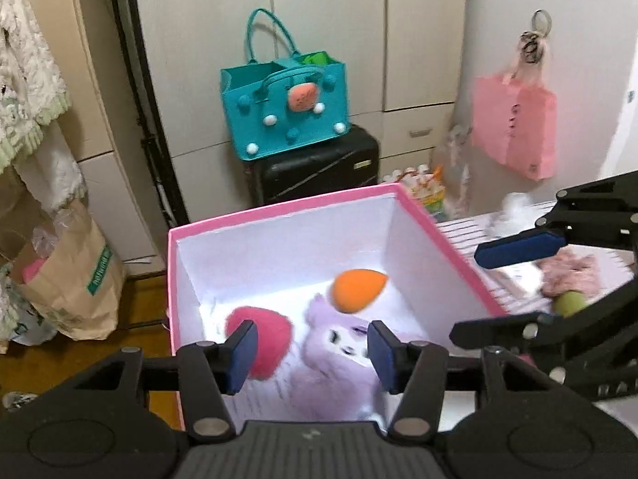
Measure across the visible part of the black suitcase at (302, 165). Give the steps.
Physical size ≈ 36.2 cm
Endpoints: (247, 176), (379, 152)
Apparent size = √((379 - 247)² + (176 - 152)²) = 134 px
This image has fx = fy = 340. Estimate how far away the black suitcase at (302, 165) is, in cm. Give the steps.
Depth = focal length · physical size / apparent size = 340 · 36.2 / 134 = 91.9 cm
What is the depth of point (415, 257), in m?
0.30
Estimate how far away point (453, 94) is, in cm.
113.4
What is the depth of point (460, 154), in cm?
117.2
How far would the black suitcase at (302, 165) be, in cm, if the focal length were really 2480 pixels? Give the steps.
Depth = focal length · physical size / apparent size = 2480 · 36.2 / 134 = 670.0 cm
